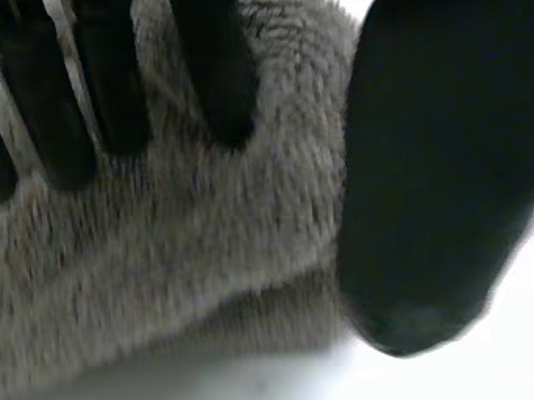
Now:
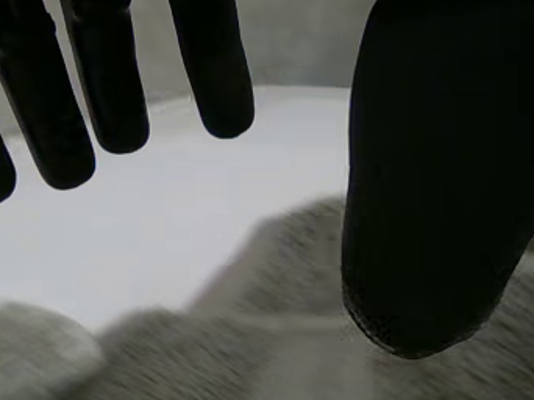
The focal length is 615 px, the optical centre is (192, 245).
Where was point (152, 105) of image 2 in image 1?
out of view
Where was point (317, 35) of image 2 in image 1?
out of view
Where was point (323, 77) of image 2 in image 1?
out of view
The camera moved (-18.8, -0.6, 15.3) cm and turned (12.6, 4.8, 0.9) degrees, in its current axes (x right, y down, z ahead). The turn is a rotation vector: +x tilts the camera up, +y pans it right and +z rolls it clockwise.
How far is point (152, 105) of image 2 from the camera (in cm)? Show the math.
Same point in image 1: out of view, so can't triangulate
Depth by eye: about 79.0 cm
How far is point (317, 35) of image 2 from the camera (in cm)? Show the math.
Same point in image 1: out of view, so can't triangulate
Depth by eye: about 104.9 cm
